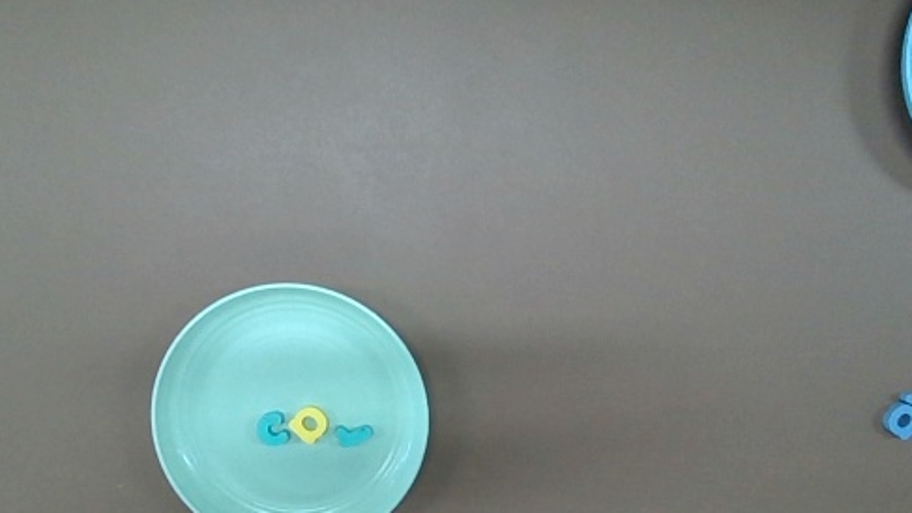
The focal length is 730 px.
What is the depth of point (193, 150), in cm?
51.4
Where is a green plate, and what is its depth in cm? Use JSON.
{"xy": [281, 349], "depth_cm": 53.0}
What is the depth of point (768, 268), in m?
0.529
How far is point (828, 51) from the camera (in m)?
0.506
